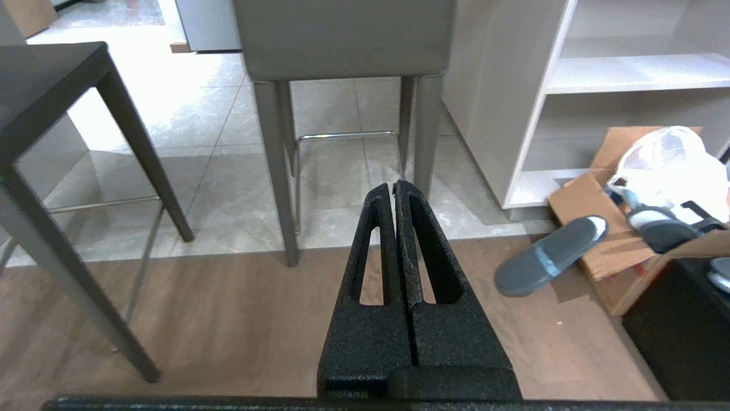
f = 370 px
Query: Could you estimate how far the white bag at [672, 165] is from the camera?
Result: about 857 mm
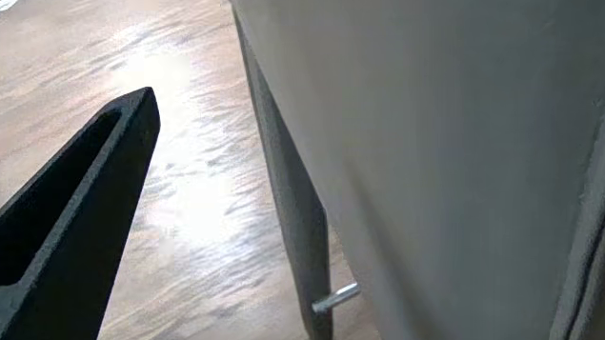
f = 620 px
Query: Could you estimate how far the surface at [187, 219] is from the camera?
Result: about 993 mm
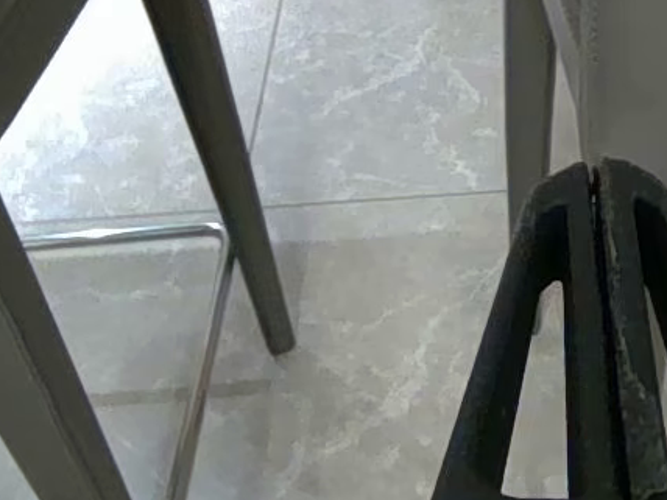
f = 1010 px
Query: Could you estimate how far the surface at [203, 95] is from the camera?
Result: about 851 mm
